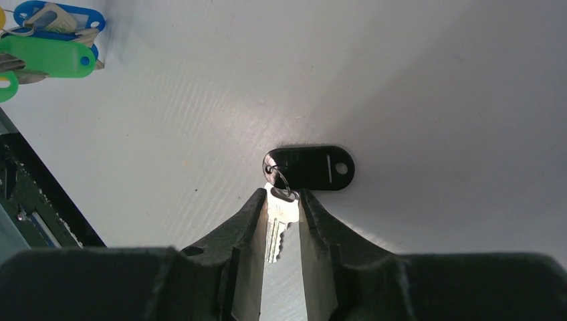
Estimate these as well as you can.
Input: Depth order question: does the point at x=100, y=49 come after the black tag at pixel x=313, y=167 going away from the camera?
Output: Yes.
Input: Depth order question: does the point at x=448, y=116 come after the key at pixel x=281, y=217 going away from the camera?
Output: No.
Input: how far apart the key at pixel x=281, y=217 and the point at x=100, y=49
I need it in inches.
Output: Approximately 7.1 in.
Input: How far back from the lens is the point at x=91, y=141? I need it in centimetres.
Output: Approximately 24.7 cm.
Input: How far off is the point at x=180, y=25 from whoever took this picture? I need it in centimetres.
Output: The depth is 16.4 cm.
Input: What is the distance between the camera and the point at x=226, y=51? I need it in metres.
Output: I'd say 0.153 m.
